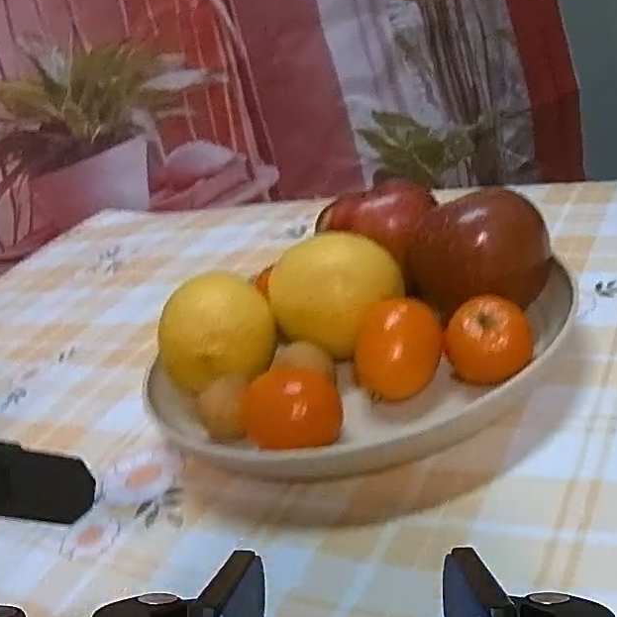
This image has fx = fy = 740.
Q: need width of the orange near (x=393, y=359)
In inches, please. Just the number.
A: 1.3
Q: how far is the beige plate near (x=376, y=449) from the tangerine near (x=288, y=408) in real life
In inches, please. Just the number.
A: 1.7
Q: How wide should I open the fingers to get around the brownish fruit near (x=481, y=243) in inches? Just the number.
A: 2.4
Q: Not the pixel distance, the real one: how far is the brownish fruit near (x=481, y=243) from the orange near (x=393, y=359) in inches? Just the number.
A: 2.5
